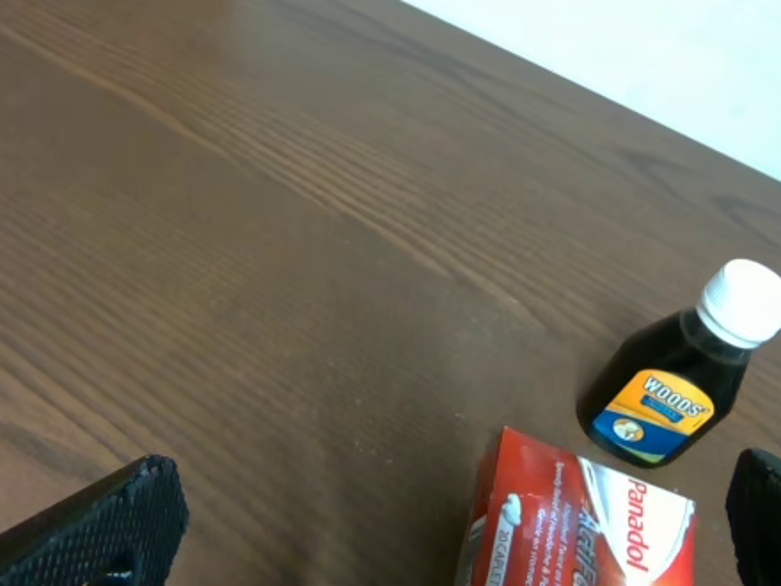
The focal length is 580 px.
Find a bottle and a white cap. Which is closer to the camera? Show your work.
Bottle: pixel (657, 400), depth ~ 25.0 cm
White cap: pixel (748, 304), depth ~ 21.4 cm
Comparison: 21.4 < 25.0
Closer to the camera: white cap
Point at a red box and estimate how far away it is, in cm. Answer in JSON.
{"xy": [577, 533], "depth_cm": 21.3}
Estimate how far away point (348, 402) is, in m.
0.265
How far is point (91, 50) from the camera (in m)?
0.403
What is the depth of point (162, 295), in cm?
27.8
